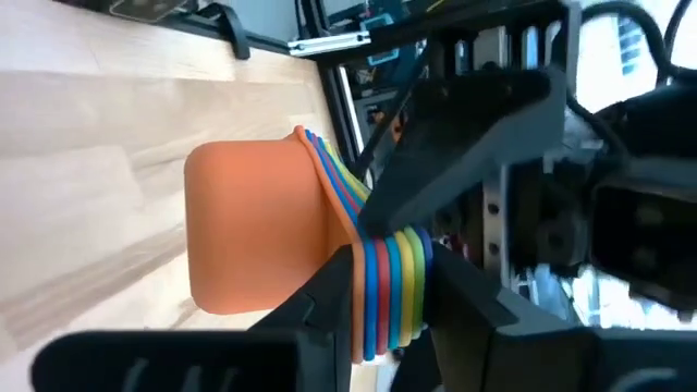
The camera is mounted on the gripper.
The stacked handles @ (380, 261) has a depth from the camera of 9 centimetres.
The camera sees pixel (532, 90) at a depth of 12 centimetres.
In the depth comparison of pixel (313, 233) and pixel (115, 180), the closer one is pixel (313, 233).
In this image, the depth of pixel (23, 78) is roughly 19 centimetres.
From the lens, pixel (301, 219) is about 12 centimetres away.
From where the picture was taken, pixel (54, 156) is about 20 centimetres away.
